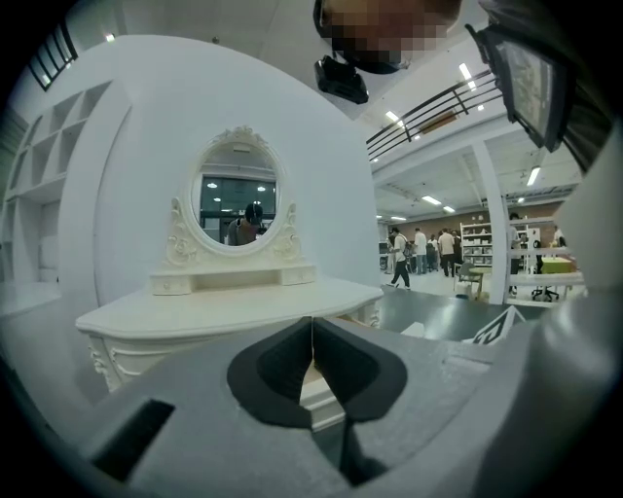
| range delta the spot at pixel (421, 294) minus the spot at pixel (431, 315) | 91.0 centimeters |
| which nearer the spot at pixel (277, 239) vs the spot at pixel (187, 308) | the spot at pixel (187, 308) |
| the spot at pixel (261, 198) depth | 74.8 centimeters |
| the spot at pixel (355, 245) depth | 102.1 centimeters |
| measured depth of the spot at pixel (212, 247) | 59.5 centimeters |
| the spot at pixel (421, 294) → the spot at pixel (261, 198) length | 336.2 centimeters |
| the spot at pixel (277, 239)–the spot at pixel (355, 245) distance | 56.1 centimeters |
